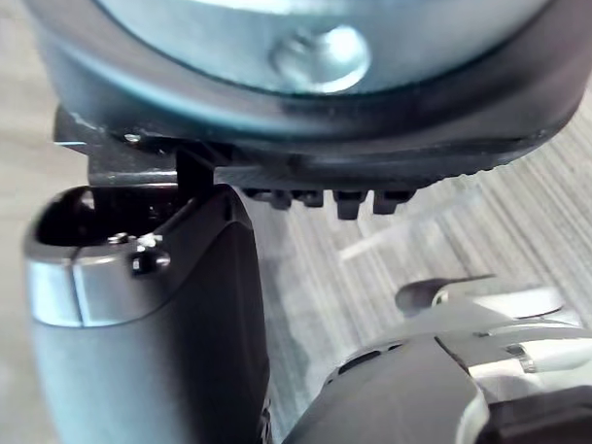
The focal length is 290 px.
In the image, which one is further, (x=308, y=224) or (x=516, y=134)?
(x=308, y=224)

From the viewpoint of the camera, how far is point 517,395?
0.104 meters

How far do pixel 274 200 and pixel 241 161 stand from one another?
29 mm

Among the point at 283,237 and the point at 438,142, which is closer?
the point at 438,142

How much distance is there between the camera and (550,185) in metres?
0.496

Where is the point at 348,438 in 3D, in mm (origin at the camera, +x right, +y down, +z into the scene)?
(16, 64, 85)

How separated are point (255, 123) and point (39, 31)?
3.6 cm

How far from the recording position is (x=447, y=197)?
0.556 m

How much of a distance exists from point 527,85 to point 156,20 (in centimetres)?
6.7

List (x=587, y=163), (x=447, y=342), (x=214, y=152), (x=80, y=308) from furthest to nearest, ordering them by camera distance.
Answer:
(x=587, y=163) > (x=447, y=342) > (x=214, y=152) > (x=80, y=308)

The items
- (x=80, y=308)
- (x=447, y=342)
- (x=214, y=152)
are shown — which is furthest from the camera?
(x=447, y=342)

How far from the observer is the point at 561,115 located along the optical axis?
0.065 metres

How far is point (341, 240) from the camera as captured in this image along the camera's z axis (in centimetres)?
62.8

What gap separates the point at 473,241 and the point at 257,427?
0.572 meters

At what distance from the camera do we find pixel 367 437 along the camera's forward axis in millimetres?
83

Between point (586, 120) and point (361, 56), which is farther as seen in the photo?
point (586, 120)

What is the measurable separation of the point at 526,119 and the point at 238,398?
0.084 meters

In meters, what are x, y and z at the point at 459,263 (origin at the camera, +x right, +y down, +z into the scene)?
(0.303, 0.078, 0.534)

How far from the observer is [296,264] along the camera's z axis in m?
0.661

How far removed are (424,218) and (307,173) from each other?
55.0 cm

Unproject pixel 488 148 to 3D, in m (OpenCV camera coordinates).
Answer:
(0.045, -0.017, 0.068)

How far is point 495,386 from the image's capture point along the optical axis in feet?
0.360

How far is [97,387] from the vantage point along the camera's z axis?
46 mm
